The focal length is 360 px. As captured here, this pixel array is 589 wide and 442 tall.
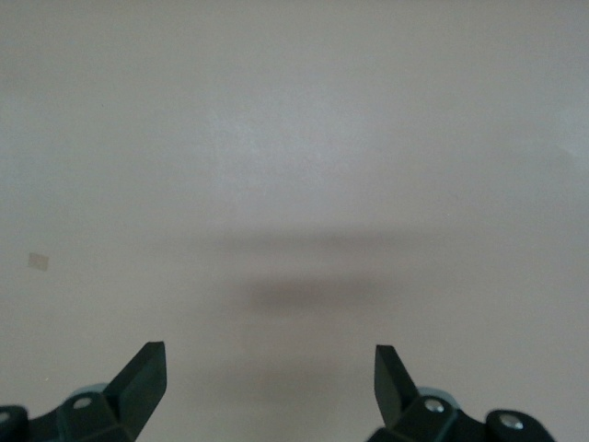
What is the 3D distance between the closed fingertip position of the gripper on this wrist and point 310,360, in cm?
44.6

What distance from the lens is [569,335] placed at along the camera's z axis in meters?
0.579

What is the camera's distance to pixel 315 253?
55.6 cm

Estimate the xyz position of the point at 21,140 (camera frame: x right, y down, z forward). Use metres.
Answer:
(-0.413, -0.123, 0.529)

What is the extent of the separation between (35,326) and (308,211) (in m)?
0.472

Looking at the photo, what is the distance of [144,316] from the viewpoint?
56.3 centimetres

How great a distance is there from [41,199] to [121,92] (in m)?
0.205

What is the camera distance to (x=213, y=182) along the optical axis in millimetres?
541

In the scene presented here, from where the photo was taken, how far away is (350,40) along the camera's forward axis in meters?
0.521

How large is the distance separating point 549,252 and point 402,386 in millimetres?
580

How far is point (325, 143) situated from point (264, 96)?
11.4 centimetres

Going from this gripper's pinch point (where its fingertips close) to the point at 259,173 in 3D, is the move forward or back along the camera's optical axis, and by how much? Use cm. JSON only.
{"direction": "forward", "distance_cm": 37.7}

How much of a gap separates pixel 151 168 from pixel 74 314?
266 mm

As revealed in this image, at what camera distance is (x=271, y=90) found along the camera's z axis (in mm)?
527

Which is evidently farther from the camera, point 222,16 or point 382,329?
point 382,329

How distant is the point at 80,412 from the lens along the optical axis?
10.0 cm

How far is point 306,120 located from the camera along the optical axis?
53.3 cm

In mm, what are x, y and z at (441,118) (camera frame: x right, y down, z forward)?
(218, -157, 536)

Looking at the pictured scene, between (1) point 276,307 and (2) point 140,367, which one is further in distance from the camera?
(1) point 276,307

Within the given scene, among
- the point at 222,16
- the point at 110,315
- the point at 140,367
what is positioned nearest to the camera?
the point at 140,367

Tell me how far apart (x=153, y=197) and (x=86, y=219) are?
0.109 metres

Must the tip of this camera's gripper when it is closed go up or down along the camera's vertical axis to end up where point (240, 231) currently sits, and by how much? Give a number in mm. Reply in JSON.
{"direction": "up", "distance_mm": 46}

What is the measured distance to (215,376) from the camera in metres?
0.577

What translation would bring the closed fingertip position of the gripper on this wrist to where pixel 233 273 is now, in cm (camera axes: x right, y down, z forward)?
(-8.8, 1.9, 39.3)

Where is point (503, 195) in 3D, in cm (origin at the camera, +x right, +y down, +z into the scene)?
(32.3, -4.2, 55.1)

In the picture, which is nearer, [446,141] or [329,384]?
[446,141]

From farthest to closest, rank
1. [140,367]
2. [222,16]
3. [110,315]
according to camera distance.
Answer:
[110,315], [222,16], [140,367]
